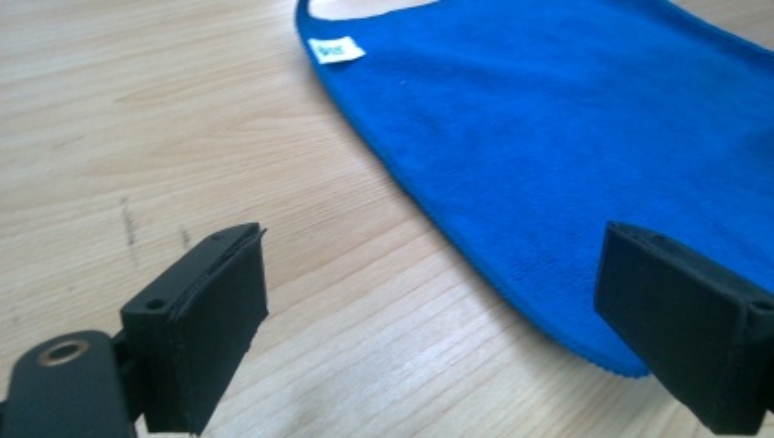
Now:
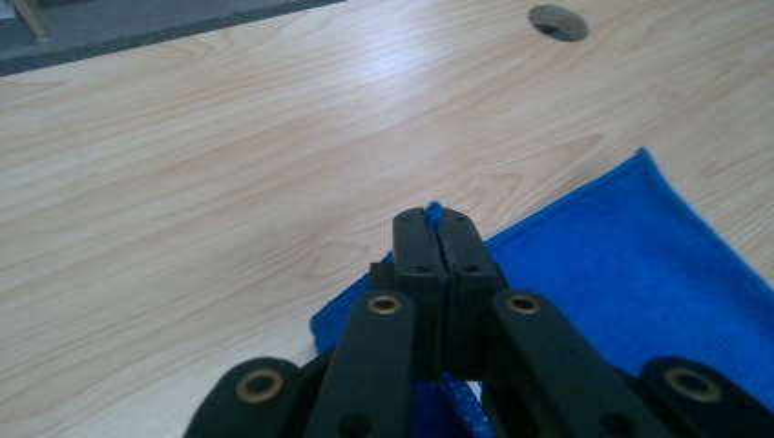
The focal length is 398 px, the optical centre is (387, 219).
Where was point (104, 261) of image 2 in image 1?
[187, 45]
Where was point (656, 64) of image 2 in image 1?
out of view
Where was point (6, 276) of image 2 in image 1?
[129, 50]
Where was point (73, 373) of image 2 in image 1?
[174, 84]
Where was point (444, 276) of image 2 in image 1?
on the gripper
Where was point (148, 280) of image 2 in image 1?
[215, 52]
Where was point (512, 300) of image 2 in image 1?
on the gripper
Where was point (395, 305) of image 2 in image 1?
on the gripper
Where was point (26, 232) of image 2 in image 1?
[138, 34]
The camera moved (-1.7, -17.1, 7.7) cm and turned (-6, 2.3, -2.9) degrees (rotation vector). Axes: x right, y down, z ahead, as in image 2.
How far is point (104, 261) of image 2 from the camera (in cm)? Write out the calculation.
Same point in image 1: (187, 45)
Lens distortion: small
Corrected for the turn = (187, 45) rotated by (6, -2.3, 2.9) degrees = (166, -23)
Shift in y = -23 - 261 = -284 px
Pixels from centre = -23 - 219 = -242 px
Depth = (focal length * move down - pixels from centre * move ahead) / shift = (398 * (-17.1) - (-242) * 7.7) / (-284) = (-6805.8 - (-1863.4)) / (-284) = -4942.4 / (-284) = 17.4 cm
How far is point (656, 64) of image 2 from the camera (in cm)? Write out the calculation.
Same point in image 1: out of view, so can't triangulate
Estimated depth ~ 29.8 cm
